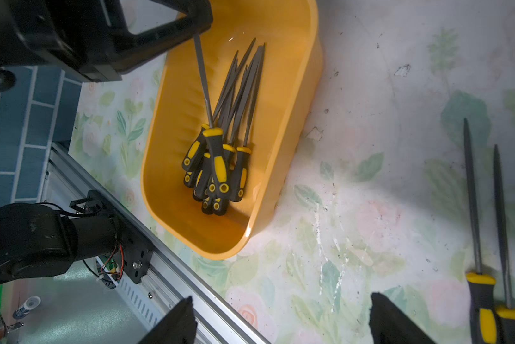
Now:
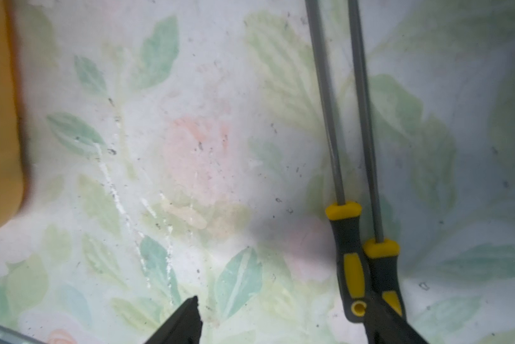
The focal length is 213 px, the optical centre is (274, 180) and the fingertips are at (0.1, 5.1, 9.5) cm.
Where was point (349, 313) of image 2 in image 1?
out of view
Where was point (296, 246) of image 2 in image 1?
[436, 294]
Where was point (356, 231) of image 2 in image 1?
[490, 294]
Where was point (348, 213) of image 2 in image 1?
[484, 281]
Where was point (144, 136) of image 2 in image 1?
[347, 205]
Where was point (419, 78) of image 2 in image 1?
out of view
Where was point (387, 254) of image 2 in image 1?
out of view
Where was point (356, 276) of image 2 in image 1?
[489, 326]
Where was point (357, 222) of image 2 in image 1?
[491, 288]
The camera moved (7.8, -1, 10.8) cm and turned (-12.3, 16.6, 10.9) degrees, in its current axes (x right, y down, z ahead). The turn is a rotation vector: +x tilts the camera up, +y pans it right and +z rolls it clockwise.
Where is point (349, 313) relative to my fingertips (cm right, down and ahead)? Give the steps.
Match in image 1: out of view, so can't triangulate
Depth by eye: about 10.9 cm
Right of the camera: about 3.8 cm
Down from the camera: about 6.3 cm
From the fingertips = (right, down, depth) - fingertips = (3.8, 6.3, 10.9) - (0.1, 5.1, 9.5) = (3.7, 1.2, 1.4) cm
Is that point where the fingertips would close? maybe
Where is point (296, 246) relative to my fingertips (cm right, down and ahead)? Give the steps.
Match in image 1: (436, 294)
Lens distortion: small
With the camera's turn undone = (436, 294) rotated by (12.3, -16.6, -10.9) degrees = (358, 208)
Disparity in x = 358 - 296 = 62 px
Pixels from centre = 358 - 274 = 84 px
Depth = (focal length * move right - pixels from centre * move ahead) / disparity = (213 * 7.8 - 84 * 10.8) / 62 = (1661.4 - 907.2) / 62 = 754.2 / 62 = 12.2 cm
Right of the camera: about 1.2 cm
Down from the camera: about 3.5 cm
From the fingertips = (right, down, depth) - fingertips = (1.2, 3.5, 12.2) - (0.1, 5.1, 9.5) = (1.1, -1.6, 2.7) cm
Is that point where the fingertips would close? no
